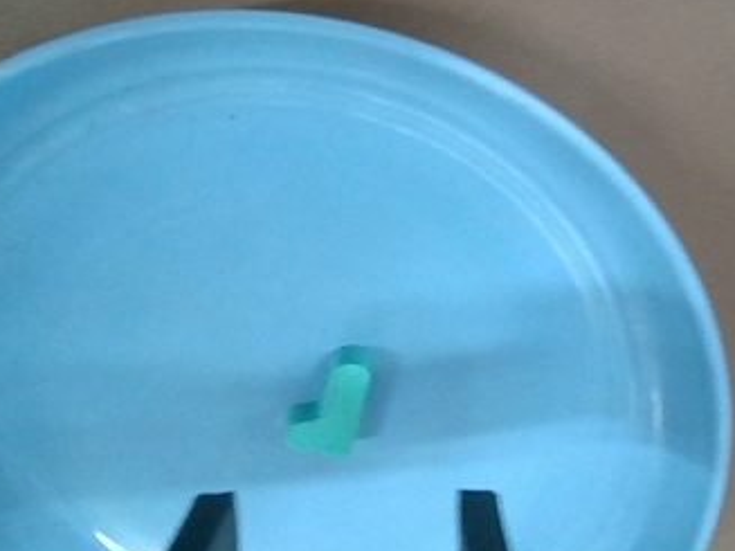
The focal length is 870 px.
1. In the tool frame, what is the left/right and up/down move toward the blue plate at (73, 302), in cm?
6.2 centimetres to the left, 4.0 centimetres up.
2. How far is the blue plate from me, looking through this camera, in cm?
19.1 centimetres.
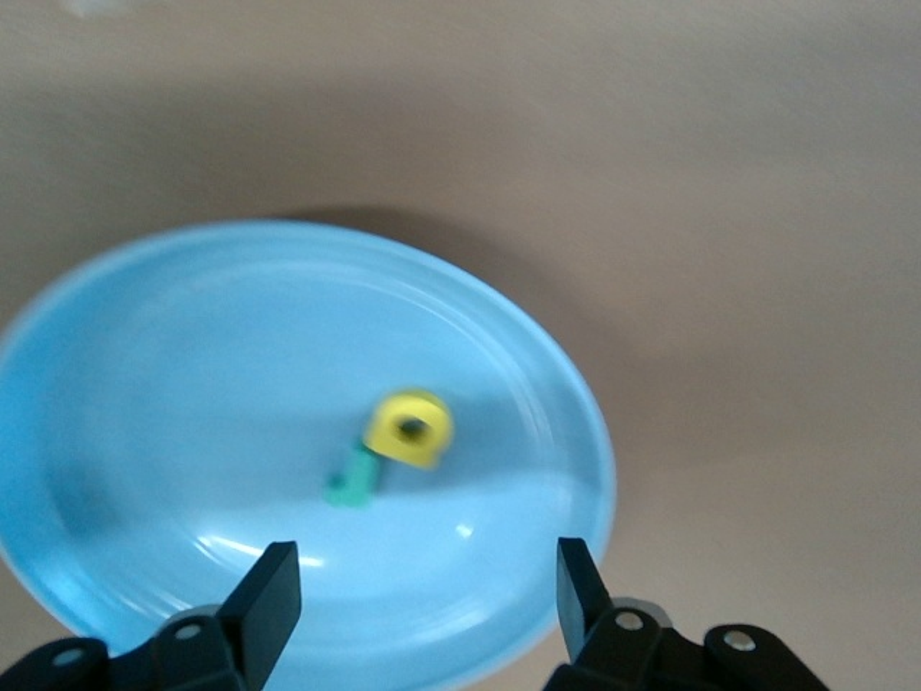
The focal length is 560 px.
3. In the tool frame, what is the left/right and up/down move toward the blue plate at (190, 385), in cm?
7.8 centimetres to the left, 5.0 centimetres up.
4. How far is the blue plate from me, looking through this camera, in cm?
17.9 centimetres.
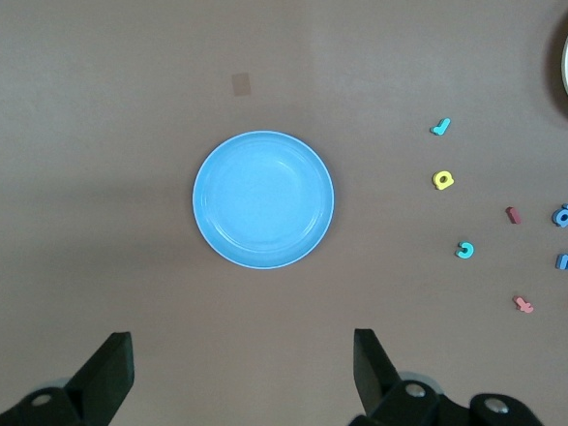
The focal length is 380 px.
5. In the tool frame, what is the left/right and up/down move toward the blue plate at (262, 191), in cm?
0.0 centimetres to the right, 3.8 centimetres up.
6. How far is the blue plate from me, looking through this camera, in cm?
54.3 centimetres.
